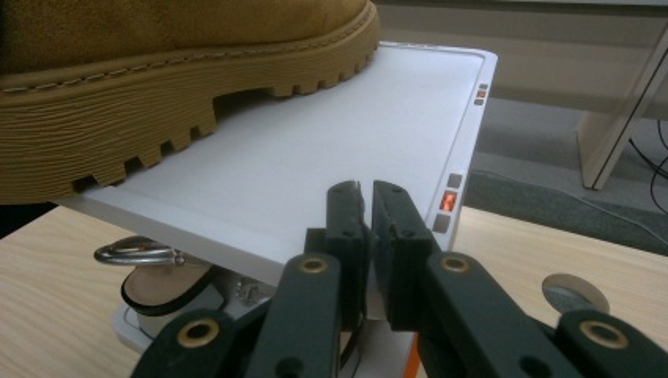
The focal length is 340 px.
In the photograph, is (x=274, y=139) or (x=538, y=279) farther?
(x=538, y=279)

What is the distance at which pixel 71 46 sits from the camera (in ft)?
0.420

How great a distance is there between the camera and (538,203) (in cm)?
139.5

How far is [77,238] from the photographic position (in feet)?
1.222

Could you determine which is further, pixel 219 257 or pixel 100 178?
pixel 100 178

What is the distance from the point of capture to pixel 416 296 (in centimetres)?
7.5

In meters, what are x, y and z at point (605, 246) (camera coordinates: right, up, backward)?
(0.264, -0.056, -0.328)

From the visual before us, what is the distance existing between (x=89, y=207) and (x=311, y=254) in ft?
0.334

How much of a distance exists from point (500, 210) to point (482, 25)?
0.712 m

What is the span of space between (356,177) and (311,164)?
24 millimetres

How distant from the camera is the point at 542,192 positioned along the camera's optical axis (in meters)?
1.452

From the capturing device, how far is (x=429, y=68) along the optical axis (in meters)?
0.244

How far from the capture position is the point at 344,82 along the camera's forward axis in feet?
0.761

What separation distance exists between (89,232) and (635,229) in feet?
5.458

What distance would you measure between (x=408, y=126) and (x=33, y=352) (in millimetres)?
333

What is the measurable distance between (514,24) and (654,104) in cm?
58.2

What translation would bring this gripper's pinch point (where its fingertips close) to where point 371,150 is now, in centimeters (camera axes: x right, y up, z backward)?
(0.8, 2.4, -4.2)

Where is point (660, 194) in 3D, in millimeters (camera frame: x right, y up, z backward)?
(1368, -23, -1420)

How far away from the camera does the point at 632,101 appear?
1.235 m

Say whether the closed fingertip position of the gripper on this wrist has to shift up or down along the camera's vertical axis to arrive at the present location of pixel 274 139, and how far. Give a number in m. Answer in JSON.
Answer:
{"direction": "up", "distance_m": 0.031}

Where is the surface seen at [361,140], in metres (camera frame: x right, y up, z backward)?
(0.014, 0.023, -0.164)

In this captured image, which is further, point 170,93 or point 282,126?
point 282,126

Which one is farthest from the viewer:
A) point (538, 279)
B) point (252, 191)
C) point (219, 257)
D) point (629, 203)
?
point (629, 203)

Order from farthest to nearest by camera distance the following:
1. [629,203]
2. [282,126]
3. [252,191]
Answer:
[629,203]
[282,126]
[252,191]

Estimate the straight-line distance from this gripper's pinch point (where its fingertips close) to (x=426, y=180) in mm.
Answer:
26

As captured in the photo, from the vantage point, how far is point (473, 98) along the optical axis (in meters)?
0.191

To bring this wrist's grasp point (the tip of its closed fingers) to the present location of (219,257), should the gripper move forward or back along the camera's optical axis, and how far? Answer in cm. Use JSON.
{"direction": "back", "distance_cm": 1.8}
